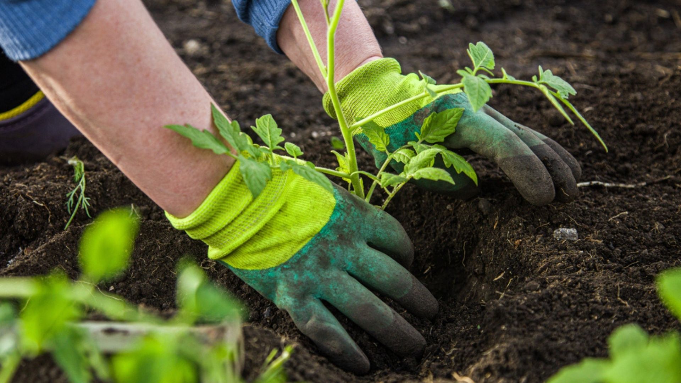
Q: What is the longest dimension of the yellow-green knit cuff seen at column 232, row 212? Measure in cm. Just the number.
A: 8.8
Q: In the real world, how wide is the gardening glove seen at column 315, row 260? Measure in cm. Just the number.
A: 10.4
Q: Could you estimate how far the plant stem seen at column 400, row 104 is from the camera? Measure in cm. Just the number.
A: 68.2
